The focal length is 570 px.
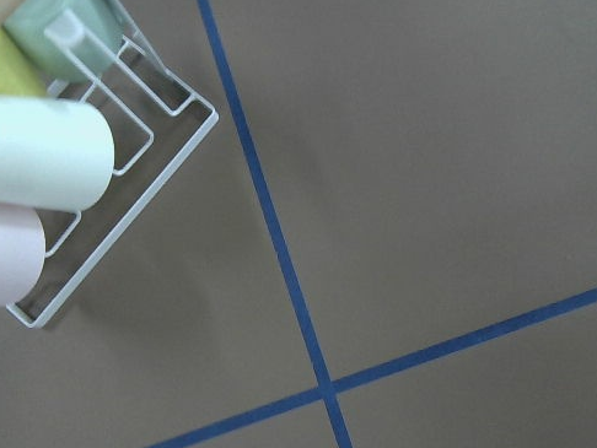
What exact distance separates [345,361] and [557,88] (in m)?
0.274

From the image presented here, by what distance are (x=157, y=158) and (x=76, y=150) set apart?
118 millimetres

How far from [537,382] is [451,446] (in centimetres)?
7.8

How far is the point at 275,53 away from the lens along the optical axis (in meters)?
0.488

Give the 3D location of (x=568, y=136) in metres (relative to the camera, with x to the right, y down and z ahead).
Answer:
(0.212, -0.069, 0.444)

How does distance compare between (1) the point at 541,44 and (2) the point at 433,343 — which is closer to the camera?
(2) the point at 433,343

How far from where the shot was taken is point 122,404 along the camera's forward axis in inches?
17.37

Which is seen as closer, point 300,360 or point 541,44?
point 300,360

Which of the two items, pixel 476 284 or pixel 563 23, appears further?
pixel 563 23

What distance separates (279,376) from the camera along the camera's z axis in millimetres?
431

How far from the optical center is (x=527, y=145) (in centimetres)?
44.6

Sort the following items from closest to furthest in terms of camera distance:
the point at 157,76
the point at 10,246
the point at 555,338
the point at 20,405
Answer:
the point at 10,246 < the point at 555,338 < the point at 20,405 < the point at 157,76

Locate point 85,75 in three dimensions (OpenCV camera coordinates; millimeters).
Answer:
(-143, -100, 391)

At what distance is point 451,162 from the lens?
45.0 cm

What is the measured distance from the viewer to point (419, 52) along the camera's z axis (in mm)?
473

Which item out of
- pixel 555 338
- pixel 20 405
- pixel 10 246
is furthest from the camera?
pixel 20 405

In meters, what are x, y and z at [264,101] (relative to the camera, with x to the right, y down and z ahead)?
(-0.028, -0.102, 0.480)

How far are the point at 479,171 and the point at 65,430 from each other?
1.241ft

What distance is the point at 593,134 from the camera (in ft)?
1.449

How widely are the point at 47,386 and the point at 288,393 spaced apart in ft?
0.621

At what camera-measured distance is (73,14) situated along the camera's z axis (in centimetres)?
36.2

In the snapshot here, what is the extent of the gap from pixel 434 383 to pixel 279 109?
0.250m

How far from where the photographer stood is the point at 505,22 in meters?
0.470
